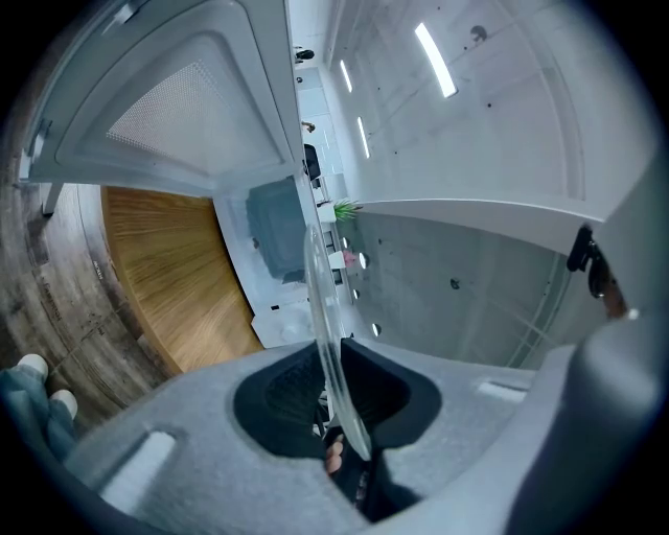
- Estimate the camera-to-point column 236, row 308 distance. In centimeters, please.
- About 34.5 centimetres
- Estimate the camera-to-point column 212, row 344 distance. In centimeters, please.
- About 23.2 centimetres
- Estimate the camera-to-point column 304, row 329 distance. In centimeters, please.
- About 38.6 centimetres
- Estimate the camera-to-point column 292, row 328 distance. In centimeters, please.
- About 38.3 centimetres
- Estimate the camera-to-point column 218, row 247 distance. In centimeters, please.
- About 30.9 centimetres
